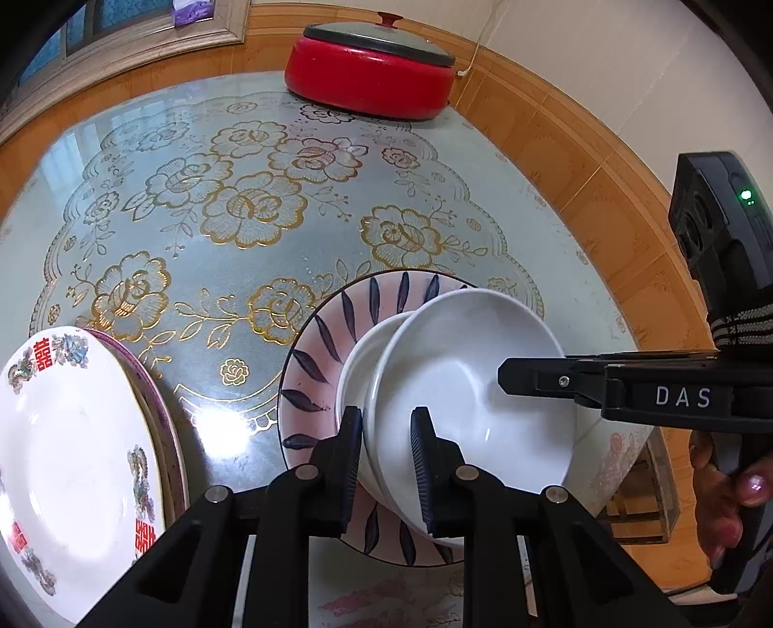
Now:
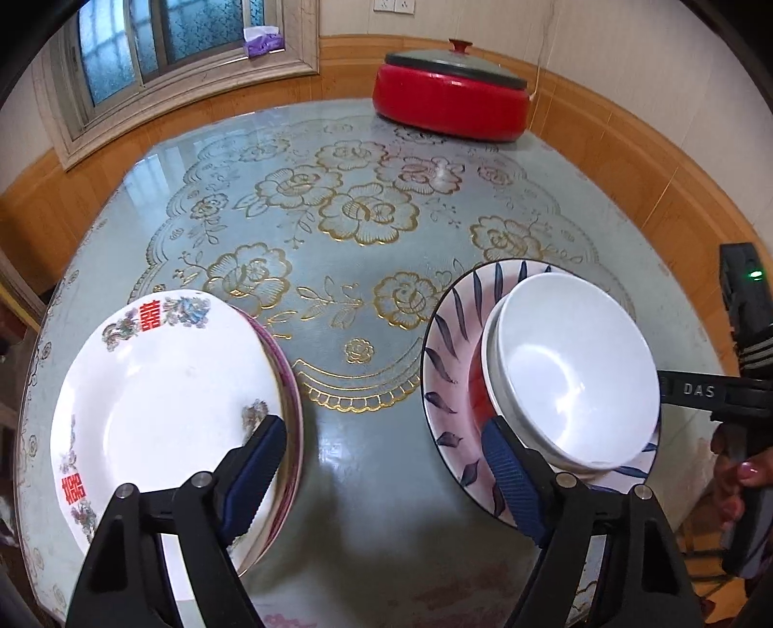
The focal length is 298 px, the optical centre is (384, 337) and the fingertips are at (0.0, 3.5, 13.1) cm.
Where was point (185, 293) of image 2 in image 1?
[67, 330]
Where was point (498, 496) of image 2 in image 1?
[373, 526]
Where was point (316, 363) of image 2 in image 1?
[195, 387]
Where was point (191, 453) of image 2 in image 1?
[95, 496]
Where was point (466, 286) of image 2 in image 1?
[336, 308]
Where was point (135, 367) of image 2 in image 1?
[37, 413]
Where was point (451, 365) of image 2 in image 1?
[320, 392]
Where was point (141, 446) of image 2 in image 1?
[59, 487]
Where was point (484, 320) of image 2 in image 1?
[354, 341]
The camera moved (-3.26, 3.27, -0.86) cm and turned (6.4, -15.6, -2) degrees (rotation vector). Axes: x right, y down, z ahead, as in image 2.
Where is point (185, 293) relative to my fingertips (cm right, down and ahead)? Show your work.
Same point in image 1: (67, 330)
Lens distortion: large, but it mostly cancels out here
Without the rotation = (67, 330) rotated by (-6.4, 15.6, 2) degrees = (203, 354)
Parallax in y = 354 - 293 = 61 px
Pixels from centre = 354 - 337 = 17 px
Depth = (focal length * move down - pixels from centre * move ahead) / parallax = (298 * 3.27 - 17 * (-0.86)) / 61 = (974.46 - (-14.62)) / 61 = 989.08 / 61 = 16.2 cm
Right of the camera: about -13.0 cm
Down from the camera: about -2.9 cm
From the fingertips = (right, down, depth) - fingertips = (-13.0, -2.9, 16.2) - (0.0, 3.5, 13.1) = (-13.0, -6.4, 3.1) cm
Between the fingers? no
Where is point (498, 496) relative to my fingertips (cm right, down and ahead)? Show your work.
Same point in image 1: (373, 526)
Lens distortion: too large to triangulate
Depth by eye: about 12.0 cm
Right of the camera: about 5.5 cm
Down from the camera: about 7.6 cm
From the fingertips = (right, down, depth) - fingertips = (5.5, 7.6, 12.0) - (0.0, 3.5, 13.1) = (5.5, 4.1, -1.1) cm
Between the fingers? no
